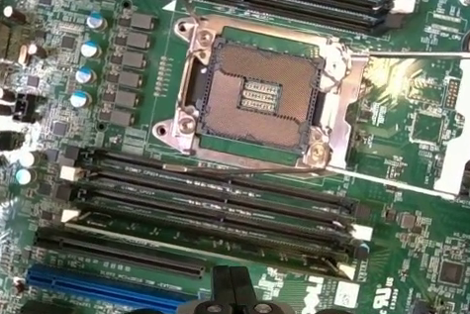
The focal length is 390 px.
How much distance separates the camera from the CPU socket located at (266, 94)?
208 millimeters, roughly.
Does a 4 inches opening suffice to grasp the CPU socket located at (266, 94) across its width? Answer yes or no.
yes
